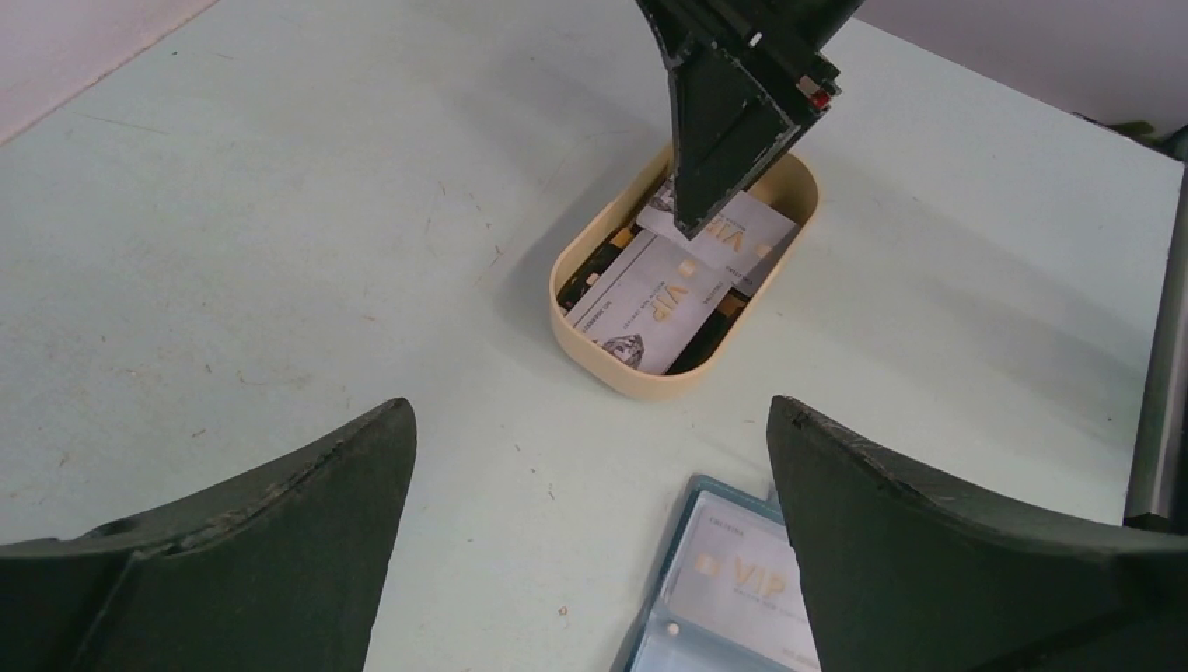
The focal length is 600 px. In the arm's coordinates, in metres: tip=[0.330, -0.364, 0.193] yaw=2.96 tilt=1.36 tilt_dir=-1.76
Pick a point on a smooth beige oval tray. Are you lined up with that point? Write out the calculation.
Smooth beige oval tray: pixel (785, 188)
Spot straight below the gripper: (567, 535)
Gap right in the picture ≈ 0.137 m
Gap up in the picture ≈ 0.217 m
Picture right, in the arm's axes = (cos(yaw), sin(yaw)) = (cos(2.96), sin(2.96)) = (-0.984, 0.181)
Picture up, in the arm's axes = (-sin(yaw), cos(yaw)) = (-0.181, -0.984)
Move = gap right * picture right + gap up * picture up = 0.137 * (-0.984, 0.181) + 0.217 * (-0.181, -0.984) = (-0.174, -0.189) m
Target = tip + move = (0.330, -0.364) + (-0.174, -0.189) = (0.156, -0.553) m
Length of the move = sqrt((-0.174)^2 + (-0.189)^2) = 0.257 m
Lined up (within 0.02 m)? 0.257 >= 0.02, so no
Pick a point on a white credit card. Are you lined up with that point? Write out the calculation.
White credit card: pixel (649, 301)
Spot straight below the gripper: (567, 535)
Gap right in the picture ≈ 0.044 m
Gap up in the picture ≈ 0.126 m
Picture right, in the arm's axes = (cos(yaw), sin(yaw)) = (cos(2.96), sin(2.96)) = (-0.984, 0.181)
Picture up, in the arm's axes = (-sin(yaw), cos(yaw)) = (-0.181, -0.984)
Move = gap right * picture right + gap up * picture up = 0.044 * (-0.984, 0.181) + 0.126 * (-0.181, -0.984) = (-0.066, -0.116) m
Target = tip + move = (0.330, -0.364) + (-0.066, -0.116) = (0.264, -0.480) m
Length of the move = sqrt((-0.066)^2 + (-0.116)^2) = 0.133 m
Lined up (within 0.02 m)? 0.133 >= 0.02, so no
